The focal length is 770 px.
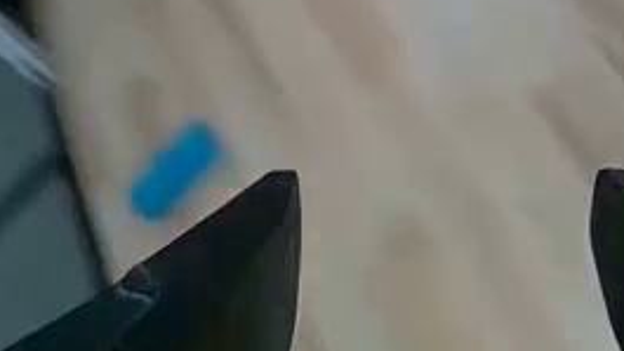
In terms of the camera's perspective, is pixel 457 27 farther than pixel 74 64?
No

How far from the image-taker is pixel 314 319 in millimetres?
457

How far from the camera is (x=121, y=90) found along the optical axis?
0.604 meters

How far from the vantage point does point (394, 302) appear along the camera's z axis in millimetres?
424

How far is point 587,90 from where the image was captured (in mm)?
367

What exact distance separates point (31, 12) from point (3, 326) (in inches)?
10.61

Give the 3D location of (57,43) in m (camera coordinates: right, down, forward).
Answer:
(-0.215, -0.114, 0.668)

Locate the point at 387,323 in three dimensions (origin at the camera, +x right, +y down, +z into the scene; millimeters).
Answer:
(42, 79, 426)

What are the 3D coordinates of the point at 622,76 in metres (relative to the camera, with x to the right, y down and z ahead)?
(0.151, -0.048, 0.356)

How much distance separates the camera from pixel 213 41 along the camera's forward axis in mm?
546

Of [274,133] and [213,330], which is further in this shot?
[274,133]

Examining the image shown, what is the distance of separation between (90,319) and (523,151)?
1.121ft

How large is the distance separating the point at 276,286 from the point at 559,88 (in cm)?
31.9

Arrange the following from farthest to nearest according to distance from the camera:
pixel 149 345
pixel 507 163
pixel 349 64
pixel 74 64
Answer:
1. pixel 74 64
2. pixel 349 64
3. pixel 507 163
4. pixel 149 345

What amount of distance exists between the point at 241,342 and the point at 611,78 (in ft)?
1.076

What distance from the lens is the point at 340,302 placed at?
447 millimetres

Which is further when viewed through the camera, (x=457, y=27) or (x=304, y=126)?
(x=304, y=126)

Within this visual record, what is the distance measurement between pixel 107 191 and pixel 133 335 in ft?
1.793

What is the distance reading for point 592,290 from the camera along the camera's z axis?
1.167 feet

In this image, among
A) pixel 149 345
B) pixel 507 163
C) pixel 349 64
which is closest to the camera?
pixel 149 345

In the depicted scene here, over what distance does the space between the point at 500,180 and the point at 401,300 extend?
86 millimetres

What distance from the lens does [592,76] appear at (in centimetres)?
36.6

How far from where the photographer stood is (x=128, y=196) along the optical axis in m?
0.578
